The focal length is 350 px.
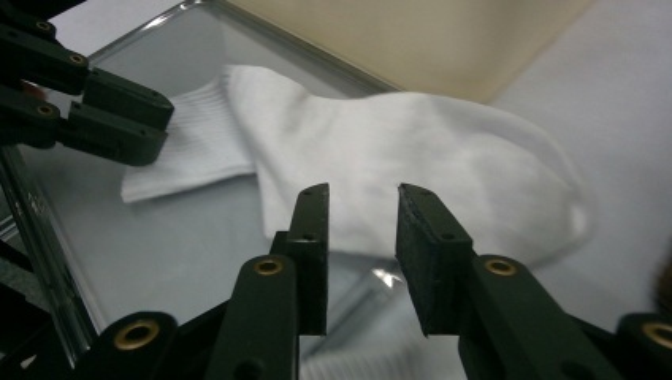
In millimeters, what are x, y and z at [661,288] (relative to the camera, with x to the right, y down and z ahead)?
(109, 33, 115)

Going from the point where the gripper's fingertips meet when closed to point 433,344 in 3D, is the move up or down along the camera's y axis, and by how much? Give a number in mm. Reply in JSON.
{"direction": "down", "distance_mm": 52}

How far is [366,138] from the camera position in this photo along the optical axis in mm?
155

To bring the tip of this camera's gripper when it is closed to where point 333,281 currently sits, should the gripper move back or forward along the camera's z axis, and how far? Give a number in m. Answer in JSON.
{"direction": "forward", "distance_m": 0.036}

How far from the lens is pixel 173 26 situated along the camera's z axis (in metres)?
0.29

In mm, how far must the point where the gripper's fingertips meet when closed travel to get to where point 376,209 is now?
25

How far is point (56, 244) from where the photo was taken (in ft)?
0.60

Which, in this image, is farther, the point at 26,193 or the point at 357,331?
the point at 26,193

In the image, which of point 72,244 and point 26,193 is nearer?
point 72,244

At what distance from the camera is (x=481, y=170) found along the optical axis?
0.486ft

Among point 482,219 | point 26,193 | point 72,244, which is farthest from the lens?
point 26,193

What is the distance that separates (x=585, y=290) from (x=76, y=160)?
28.2 cm

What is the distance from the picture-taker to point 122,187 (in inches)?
7.40

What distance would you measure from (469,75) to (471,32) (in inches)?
1.00

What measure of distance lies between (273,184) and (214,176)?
0.150 feet

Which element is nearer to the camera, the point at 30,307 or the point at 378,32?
the point at 378,32

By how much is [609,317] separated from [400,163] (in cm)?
9.5

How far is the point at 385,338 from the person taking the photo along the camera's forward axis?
133 millimetres

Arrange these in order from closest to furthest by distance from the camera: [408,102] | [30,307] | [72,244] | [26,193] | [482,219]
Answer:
[482,219] → [408,102] → [72,244] → [26,193] → [30,307]

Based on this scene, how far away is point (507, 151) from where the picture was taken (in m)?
0.15

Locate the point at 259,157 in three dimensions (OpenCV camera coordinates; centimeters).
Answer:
(-3.5, -1.5, 16.0)

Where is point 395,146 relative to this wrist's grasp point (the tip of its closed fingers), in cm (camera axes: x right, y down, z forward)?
(1.8, -2.6, 4.0)

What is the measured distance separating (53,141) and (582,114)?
9.74 inches

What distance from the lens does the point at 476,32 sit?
0.14 m

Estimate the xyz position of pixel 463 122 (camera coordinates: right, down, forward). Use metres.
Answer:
(0.060, -0.031, 0.160)

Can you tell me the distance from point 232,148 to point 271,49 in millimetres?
100

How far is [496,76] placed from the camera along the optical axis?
17.8 cm
